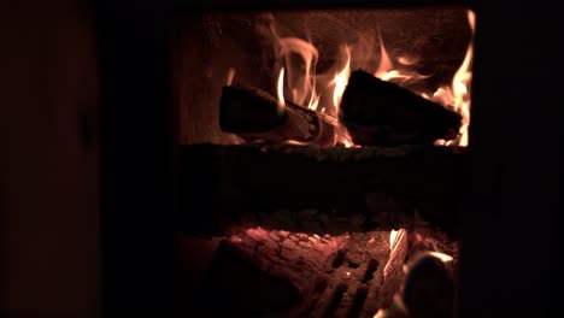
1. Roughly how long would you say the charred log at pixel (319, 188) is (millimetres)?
290
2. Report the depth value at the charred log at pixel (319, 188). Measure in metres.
0.631
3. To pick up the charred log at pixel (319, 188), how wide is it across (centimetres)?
8.4
